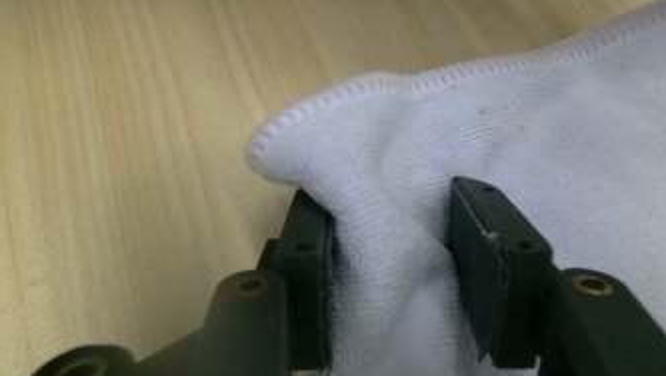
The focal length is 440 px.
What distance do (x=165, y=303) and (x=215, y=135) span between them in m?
0.049

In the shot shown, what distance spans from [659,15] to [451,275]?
129 mm

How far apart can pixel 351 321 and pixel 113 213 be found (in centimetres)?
7.2

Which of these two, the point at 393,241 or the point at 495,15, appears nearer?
the point at 393,241

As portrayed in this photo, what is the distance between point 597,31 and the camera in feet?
0.484

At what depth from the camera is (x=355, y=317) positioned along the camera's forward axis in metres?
0.085

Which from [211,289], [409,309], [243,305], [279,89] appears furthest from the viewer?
[279,89]

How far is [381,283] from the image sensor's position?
8.6cm

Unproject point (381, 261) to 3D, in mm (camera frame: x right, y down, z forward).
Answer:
(10, 15, 88)

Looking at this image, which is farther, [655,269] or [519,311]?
[655,269]

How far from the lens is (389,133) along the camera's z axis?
11.0 centimetres

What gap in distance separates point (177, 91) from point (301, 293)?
0.287ft

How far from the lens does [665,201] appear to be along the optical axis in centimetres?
11.3

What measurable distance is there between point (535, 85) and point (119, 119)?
0.126 m

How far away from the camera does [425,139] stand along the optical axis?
0.117 meters

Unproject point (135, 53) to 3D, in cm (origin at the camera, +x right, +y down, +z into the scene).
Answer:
(-6.3, -4.3, 14.1)

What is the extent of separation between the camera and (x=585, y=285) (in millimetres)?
69

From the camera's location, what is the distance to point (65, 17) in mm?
147

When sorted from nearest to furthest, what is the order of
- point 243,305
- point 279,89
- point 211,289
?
point 243,305
point 211,289
point 279,89

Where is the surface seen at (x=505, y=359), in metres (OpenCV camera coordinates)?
(0.031, 0.031, 0.077)

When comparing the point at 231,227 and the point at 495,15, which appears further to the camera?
the point at 495,15

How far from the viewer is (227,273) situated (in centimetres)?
11.3

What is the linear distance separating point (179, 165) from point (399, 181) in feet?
0.203
